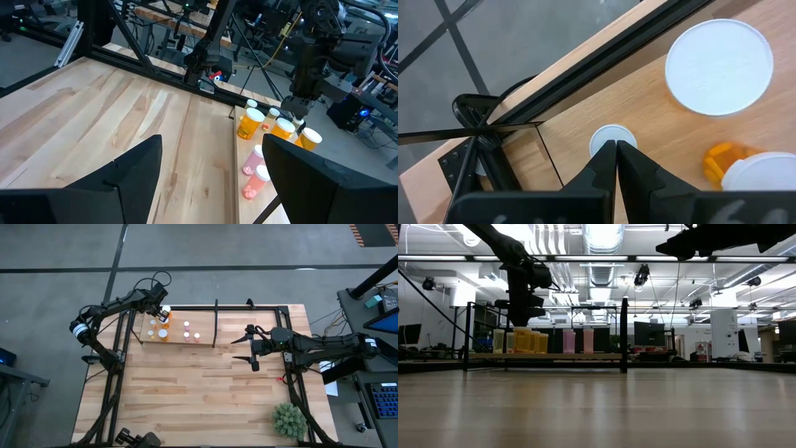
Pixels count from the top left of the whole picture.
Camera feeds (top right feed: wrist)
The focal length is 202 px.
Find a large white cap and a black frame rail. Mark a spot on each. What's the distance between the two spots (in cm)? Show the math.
Large white cap: pixel (719, 65), depth ≈ 9.5 cm
Black frame rail: pixel (602, 69), depth ≈ 20.6 cm
Difference across the image ≈ 5.7 cm
Depth difference = 20.6 - 9.5 = 11.1 cm
Total distance = √(difference across the image² + depth difference²) = √(5.7² + 11.1²) = 12.5 cm
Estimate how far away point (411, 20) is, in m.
1.457
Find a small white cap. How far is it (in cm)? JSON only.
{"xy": [609, 133], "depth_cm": 12.4}
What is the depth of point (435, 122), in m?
1.415
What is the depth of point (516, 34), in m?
1.212
